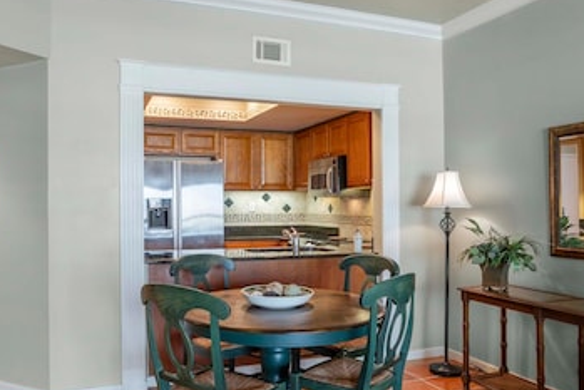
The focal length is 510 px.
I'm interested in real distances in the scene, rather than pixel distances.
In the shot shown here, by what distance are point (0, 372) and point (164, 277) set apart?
1244mm

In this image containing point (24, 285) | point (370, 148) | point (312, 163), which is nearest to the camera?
point (24, 285)

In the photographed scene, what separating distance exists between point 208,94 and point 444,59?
6.62 ft

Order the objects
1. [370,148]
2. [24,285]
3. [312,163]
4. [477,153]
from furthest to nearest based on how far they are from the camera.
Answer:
[312,163], [370,148], [477,153], [24,285]

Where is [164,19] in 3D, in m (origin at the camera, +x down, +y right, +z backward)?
(-1.18, -0.86, -3.40)

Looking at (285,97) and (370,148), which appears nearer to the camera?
(285,97)

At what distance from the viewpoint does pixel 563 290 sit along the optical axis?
125 inches

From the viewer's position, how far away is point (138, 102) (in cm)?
333

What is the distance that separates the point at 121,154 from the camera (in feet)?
10.8

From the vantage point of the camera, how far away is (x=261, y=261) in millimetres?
3761

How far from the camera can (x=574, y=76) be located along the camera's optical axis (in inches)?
122

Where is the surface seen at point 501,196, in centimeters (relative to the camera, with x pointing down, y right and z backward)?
(1, 148, -365)

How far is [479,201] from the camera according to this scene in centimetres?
384

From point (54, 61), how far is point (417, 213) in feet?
9.43

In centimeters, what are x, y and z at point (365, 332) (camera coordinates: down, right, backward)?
(62, 33, -230)

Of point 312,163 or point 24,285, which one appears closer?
point 24,285

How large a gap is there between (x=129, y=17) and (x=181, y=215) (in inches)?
96.1

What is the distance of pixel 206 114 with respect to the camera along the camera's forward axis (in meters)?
5.89

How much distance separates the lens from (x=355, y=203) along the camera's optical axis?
19.3 feet

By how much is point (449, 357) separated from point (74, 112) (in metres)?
3.34

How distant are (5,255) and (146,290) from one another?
5.76 ft

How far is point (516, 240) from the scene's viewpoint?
3.49 metres

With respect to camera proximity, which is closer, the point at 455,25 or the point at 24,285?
the point at 24,285
